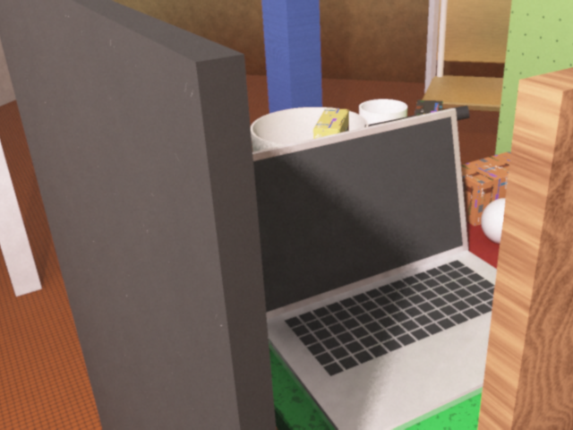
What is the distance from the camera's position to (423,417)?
0.595 m

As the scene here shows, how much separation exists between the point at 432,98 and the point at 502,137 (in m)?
1.056

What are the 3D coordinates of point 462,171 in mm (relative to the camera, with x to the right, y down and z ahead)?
(275, -68, 951)

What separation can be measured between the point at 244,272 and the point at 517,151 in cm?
12.8

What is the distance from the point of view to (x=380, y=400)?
2.001 feet

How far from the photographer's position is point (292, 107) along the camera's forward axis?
242.1cm

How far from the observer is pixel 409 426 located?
0.594 m

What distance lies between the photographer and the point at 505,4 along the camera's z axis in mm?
2566

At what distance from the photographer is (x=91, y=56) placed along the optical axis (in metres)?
0.391

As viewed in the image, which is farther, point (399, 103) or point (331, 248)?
point (399, 103)

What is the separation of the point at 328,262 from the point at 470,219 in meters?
0.299

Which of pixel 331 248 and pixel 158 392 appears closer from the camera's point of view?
pixel 158 392

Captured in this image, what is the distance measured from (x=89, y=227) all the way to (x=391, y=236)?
0.377m

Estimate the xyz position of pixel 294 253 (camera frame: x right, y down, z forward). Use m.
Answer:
(0.009, 0.046, 0.741)

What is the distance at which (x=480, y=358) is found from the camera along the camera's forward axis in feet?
2.149

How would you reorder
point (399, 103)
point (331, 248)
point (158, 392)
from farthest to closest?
point (399, 103)
point (331, 248)
point (158, 392)

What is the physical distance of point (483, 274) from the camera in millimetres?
798

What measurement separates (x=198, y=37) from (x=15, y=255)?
2.075 m

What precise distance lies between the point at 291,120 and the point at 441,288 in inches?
19.27

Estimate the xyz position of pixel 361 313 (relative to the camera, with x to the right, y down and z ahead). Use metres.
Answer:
(0.090, 0.118, 0.739)

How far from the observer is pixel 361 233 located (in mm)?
776

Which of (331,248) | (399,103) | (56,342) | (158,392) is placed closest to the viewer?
(158,392)
